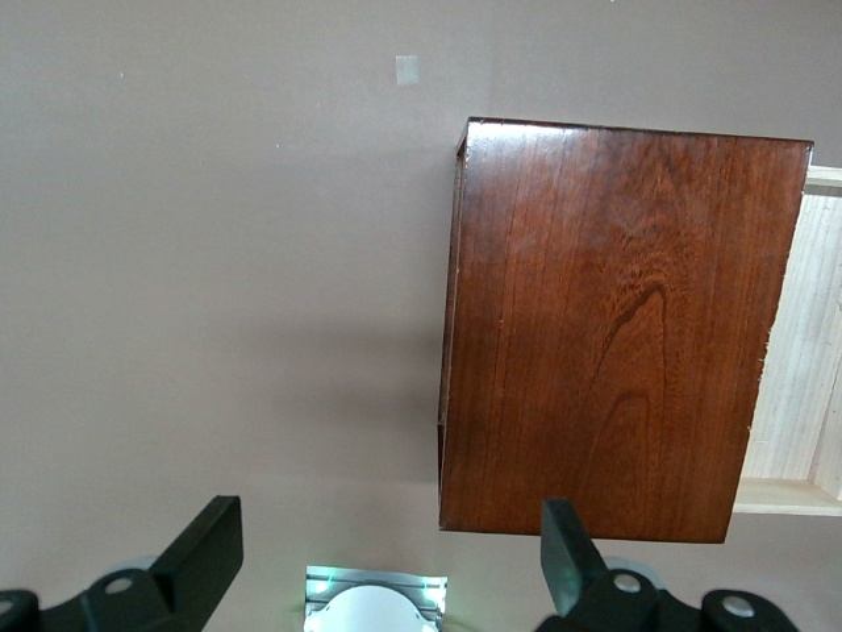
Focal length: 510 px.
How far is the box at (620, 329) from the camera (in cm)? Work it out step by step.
True span ≈ 33.9 cm
Edge pixels: (606, 538), (635, 129)
Span in the image = √((635 − 606)² + (538 − 129)²) = 410 px
Distance = focal length × true span ÷ span in the image = 510 × 33.9 ÷ 410 = 42.2 cm
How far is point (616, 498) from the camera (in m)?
0.438
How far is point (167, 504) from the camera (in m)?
0.677
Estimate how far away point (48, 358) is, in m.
0.632
